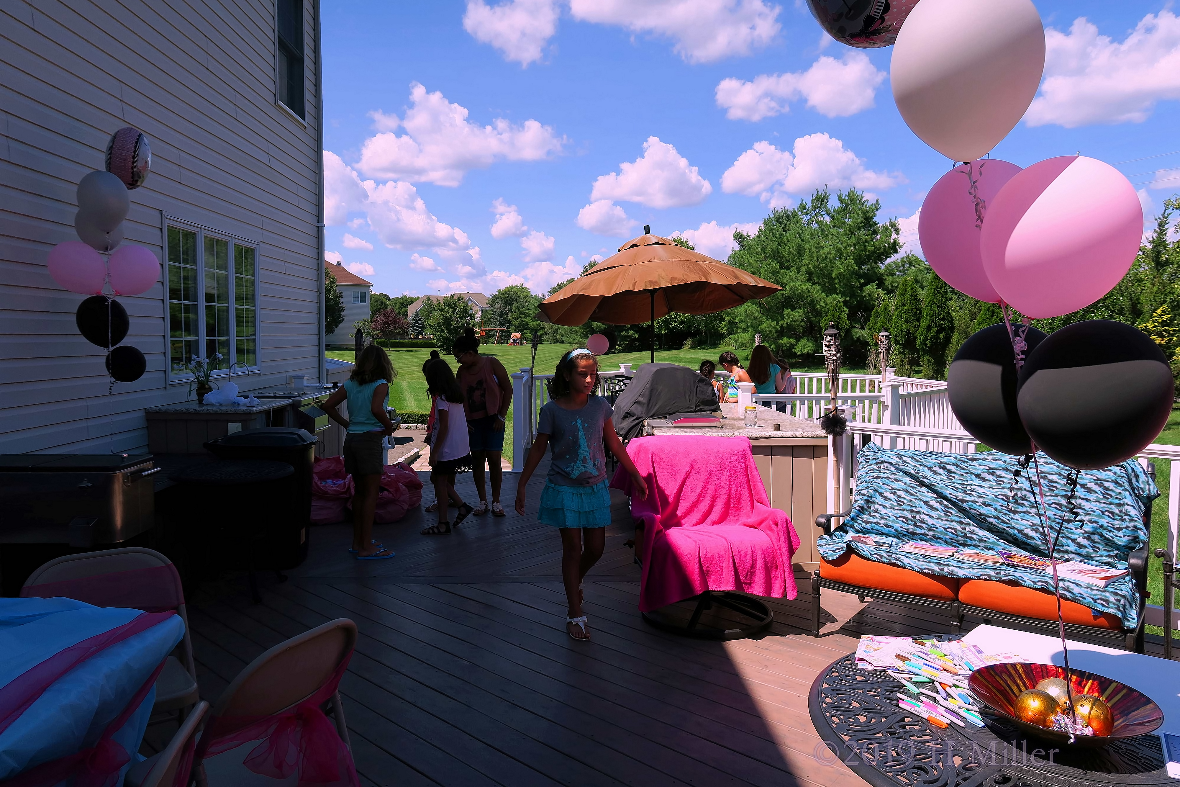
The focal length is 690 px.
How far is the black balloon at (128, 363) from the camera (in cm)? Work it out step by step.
Opposite edges: (105, 363), (146, 363)
True span ≈ 27.1 cm
Span in the image = 146 - 105 = 41 px
Distance from the camera = focal length * true span / span in the image = 690 * 27.1 / 41 = 456.1 cm
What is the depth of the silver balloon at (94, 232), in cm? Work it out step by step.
Opposite edges: (74, 223), (122, 239)
True span ≈ 30.4 cm
Span in the image = sqrt((122 - 74)^2 + (239 - 223)^2) = 51 px
Distance from the camera = focal length * true span / span in the image = 690 * 30.4 / 51 = 411.3 cm
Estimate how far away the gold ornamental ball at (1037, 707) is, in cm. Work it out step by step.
Opposite edges: (1015, 701), (1056, 713)
True span ≈ 13.8 cm
Span in the image = sqrt((1056 - 1015)^2 + (713 - 701)^2) = 43 px
Distance from the camera = focal length * true span / span in the image = 690 * 13.8 / 43 = 221.4 cm
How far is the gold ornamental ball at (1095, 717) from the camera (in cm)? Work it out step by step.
Opposite edges: (1073, 696), (1111, 733)
True span ≈ 16.7 cm
Span in the image = sqrt((1111 - 1073)^2 + (733 - 696)^2) = 53 px
Distance from the camera = focal length * true span / span in the image = 690 * 16.7 / 53 = 217.4 cm
